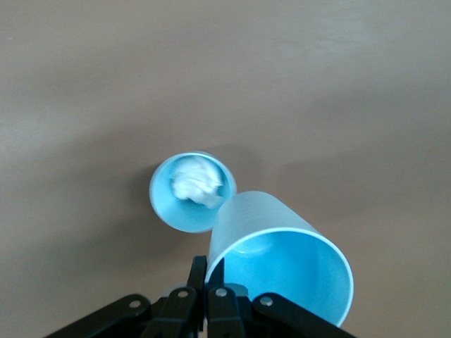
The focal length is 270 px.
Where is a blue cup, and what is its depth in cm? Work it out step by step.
Position in the image: (187, 216)
Endpoints: (167, 222), (213, 157)
Size in pixels = sqrt((213 - 167)^2 + (222 - 157)^2) = 80 px
Actual size ≈ 8.5 cm
Distance from the camera = focal length * actual size / size in pixels = 270 * 8.5 / 80 = 28.7 cm
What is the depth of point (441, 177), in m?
0.334
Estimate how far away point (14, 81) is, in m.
0.300
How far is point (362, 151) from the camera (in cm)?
32.3
